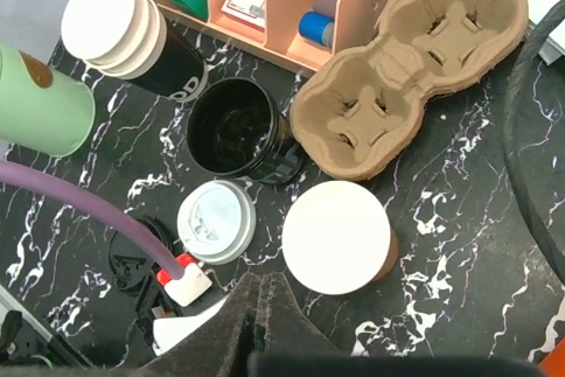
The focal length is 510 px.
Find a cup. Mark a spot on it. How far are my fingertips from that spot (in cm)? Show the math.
Where the fingertips would meet: pixel (260, 283), depth ≈ 14.9 cm
Cup: pixel (243, 145), depth ≈ 51.1 cm
Forward = object depth - fingertip depth = 51.1 - 14.9 = 36.2 cm
Right of the fingertips ≈ -3.6 cm
Down from the fingertips ≈ -9.6 cm
Total distance = √(forward² + right² + down²) = √(36.2² + (-3.6)² + (-9.6)²) = 37.6 cm
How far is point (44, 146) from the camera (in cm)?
63.1
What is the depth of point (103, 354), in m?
0.589
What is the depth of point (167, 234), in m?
0.574
